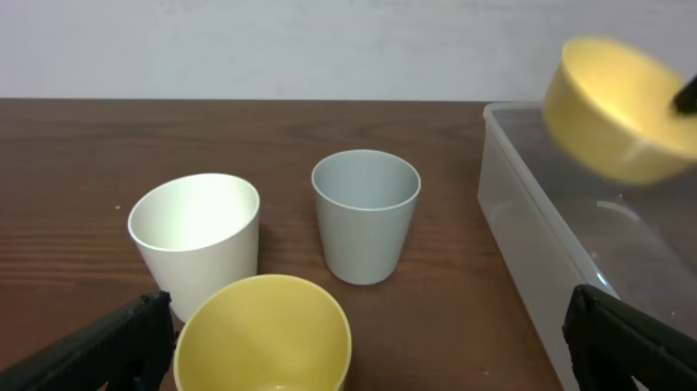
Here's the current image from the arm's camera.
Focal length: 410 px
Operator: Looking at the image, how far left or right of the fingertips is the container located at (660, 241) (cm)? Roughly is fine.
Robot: Right by 27cm.
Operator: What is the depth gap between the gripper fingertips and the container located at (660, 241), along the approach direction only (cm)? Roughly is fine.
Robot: ~23cm.
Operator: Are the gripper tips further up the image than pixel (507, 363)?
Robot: Yes.
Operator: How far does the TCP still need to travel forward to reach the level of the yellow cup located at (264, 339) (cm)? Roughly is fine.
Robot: ~9cm.
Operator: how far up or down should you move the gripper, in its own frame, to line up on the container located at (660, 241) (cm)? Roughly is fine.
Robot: Down by 15cm.
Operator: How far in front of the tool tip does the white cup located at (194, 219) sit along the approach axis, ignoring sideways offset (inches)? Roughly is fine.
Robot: ~7in.
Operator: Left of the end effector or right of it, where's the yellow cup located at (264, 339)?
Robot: Left.
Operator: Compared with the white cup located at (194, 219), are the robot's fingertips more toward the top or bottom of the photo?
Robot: Bottom.
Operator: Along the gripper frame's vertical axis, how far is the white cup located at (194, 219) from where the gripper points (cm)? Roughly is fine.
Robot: Down by 9cm.
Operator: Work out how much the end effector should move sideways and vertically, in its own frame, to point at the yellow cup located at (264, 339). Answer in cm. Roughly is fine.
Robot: Left by 5cm, then down by 11cm.
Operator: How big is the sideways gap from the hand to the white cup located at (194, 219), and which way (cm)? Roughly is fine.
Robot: Left by 12cm.
